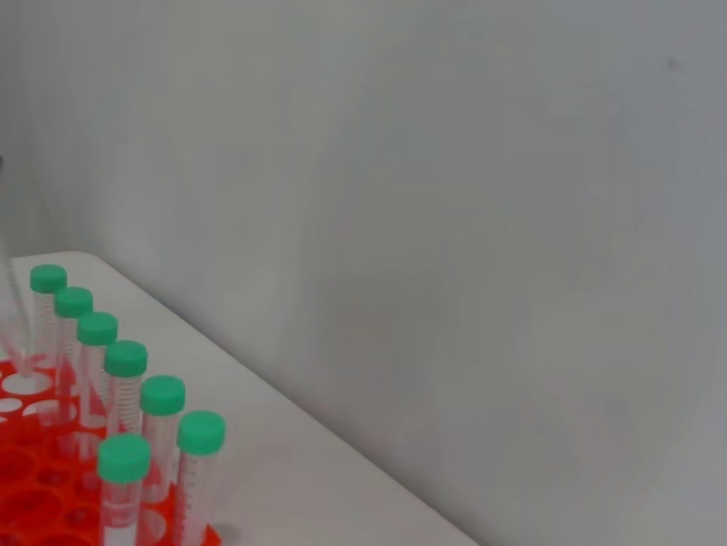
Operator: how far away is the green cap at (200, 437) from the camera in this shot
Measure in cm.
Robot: It's roughly 28.5 cm from the lens.
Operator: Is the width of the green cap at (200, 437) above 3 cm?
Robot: nope
